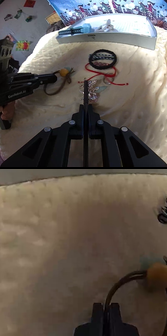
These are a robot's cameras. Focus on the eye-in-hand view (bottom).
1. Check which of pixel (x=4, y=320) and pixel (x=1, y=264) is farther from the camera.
Pixel (x=1, y=264).
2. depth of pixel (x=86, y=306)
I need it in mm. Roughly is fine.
Approximately 125 mm.
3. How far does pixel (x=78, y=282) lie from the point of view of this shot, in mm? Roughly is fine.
Approximately 135 mm.
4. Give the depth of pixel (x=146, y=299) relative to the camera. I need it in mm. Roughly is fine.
Approximately 129 mm.
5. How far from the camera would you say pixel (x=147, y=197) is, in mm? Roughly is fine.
Approximately 187 mm.
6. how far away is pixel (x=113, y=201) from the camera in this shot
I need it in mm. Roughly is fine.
Approximately 183 mm.
